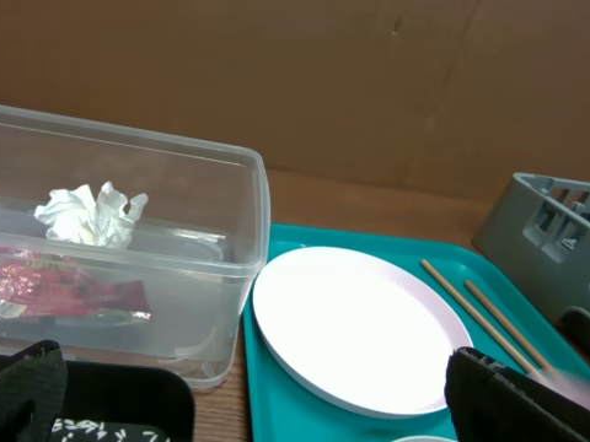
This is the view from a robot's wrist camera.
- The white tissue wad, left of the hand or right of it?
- left
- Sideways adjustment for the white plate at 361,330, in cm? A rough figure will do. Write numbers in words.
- right nine centimetres
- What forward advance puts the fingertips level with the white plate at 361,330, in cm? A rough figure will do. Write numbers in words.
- nineteen centimetres
